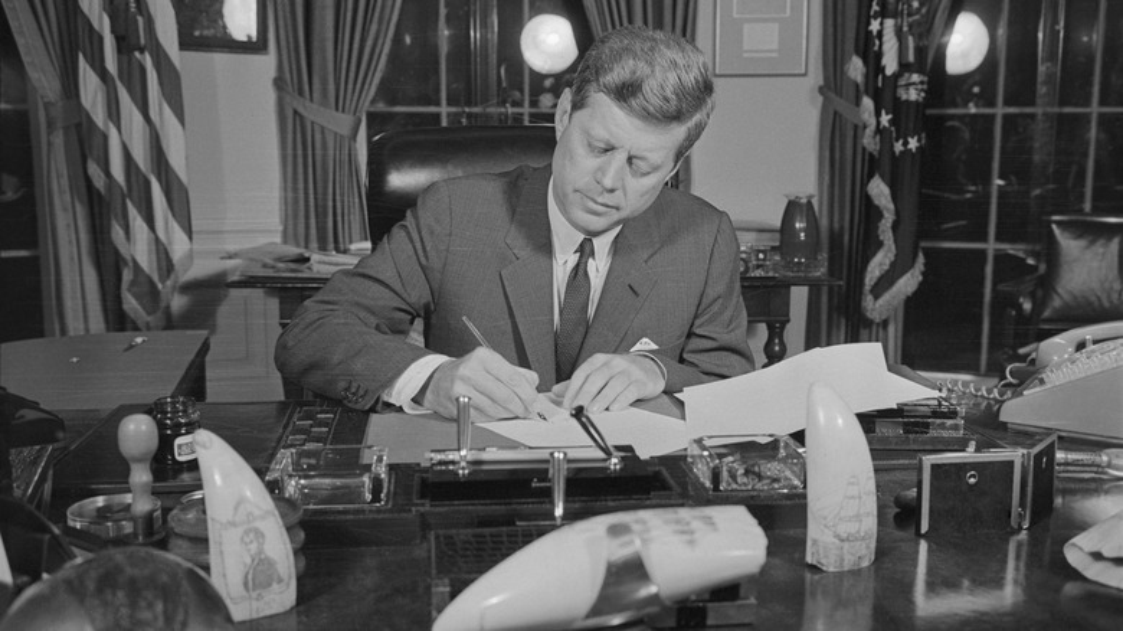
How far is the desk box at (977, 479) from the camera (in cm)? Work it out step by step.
Endpoints: (915, 489), (1056, 477)
Actual size: about 15.4 cm
Size in the image = sqrt((1056 - 915)^2 + (489 - 477)^2) = 142 px
Focal length: about 1110 px
Depth = focal length * actual size / size in the image = 1110 * 15.4 / 142 = 120.4 cm
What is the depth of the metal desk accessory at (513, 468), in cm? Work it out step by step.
Endpoints: (420, 487), (664, 480)
Actual size: about 25.7 cm
Size in the image = sqrt((664 - 420)^2 + (487 - 480)^2) = 244 px
Depth = focal length * actual size / size in the image = 1110 * 25.7 / 244 = 116.9 cm
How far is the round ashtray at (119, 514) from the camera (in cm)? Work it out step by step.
Endpoints: (66, 521), (161, 512)
Actual size: about 10.0 cm
Size in the image = sqrt((161 - 66)^2 + (521 - 512)^2) = 95 px
Depth = focal length * actual size / size in the image = 1110 * 10.0 / 95 = 116.8 cm
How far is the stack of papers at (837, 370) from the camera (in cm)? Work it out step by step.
Endpoints: (688, 433), (911, 380)
Actual size: about 33.8 cm
Size in the image = sqrt((911 - 688)^2 + (433 - 380)^2) = 229 px
Depth = focal length * actual size / size in the image = 1110 * 33.8 / 229 = 163.8 cm
